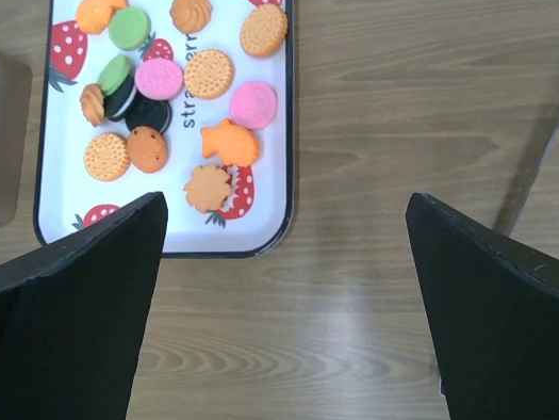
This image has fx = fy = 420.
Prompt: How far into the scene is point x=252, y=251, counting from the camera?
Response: Roughly 339 mm.

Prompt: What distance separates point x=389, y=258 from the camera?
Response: Roughly 322 mm.

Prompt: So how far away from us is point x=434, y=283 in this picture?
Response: Roughly 121 mm.

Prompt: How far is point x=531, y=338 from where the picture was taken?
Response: Roughly 72 mm.

